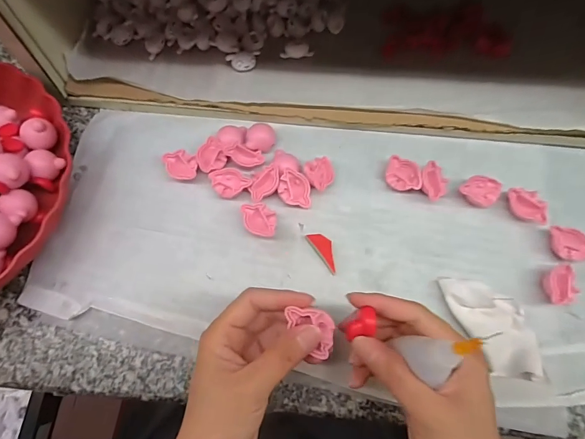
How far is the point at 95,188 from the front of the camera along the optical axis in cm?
31.0

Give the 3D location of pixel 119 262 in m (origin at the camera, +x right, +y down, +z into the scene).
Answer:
(-0.148, 0.037, 0.288)

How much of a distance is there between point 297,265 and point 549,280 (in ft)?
0.66

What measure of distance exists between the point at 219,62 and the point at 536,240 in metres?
0.34

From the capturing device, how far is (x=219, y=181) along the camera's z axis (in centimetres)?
31.3

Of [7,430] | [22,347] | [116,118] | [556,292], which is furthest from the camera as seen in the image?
[7,430]

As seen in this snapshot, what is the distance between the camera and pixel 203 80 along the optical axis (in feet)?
1.12

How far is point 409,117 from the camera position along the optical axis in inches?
13.42

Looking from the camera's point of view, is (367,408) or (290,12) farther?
(290,12)

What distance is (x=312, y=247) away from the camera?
1.007ft

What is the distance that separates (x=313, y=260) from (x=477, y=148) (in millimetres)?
200

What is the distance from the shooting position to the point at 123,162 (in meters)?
0.32

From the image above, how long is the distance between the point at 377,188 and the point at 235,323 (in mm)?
181

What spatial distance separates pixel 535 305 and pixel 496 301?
0.108ft

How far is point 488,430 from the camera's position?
0.20 metres

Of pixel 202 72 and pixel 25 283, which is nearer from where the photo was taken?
pixel 25 283

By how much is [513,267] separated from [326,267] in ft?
0.52

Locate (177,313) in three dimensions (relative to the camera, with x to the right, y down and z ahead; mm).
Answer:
(-94, 77, 280)

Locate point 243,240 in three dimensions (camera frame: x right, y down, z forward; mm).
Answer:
(-44, 18, 305)

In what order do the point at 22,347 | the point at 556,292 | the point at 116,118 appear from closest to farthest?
the point at 22,347, the point at 556,292, the point at 116,118

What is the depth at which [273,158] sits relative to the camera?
332mm

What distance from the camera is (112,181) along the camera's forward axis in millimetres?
314
